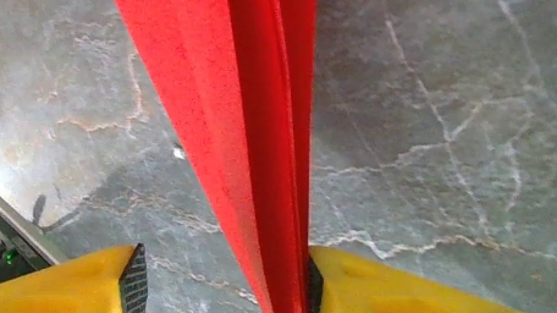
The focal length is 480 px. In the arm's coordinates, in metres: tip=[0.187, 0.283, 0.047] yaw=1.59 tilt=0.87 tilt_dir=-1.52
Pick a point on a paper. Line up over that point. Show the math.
Paper: pixel (193, 7)
Where the gripper would land: (260, 243)
Error right in the picture ≈ -0.030 m
Error up in the picture ≈ 0.042 m
Picture right, in the arm's axes = (cos(yaw), sin(yaw)) = (cos(1.59), sin(1.59)) = (-0.019, 1.000)
Picture up, in the arm's axes = (-sin(yaw), cos(yaw)) = (-1.000, -0.019)
Move = error right × picture right + error up × picture up = -0.030 × (-0.019, 1.000) + 0.042 × (-1.000, -0.019) = (-0.041, -0.031) m
New position = tip + move = (0.187, 0.283) + (-0.041, -0.031) = (0.146, 0.252) m
Distance to move = √((-0.041)² + (-0.031)²) = 0.051 m
Lined up before moving (within 0.02 m)? 0.051 ≥ 0.02, so no
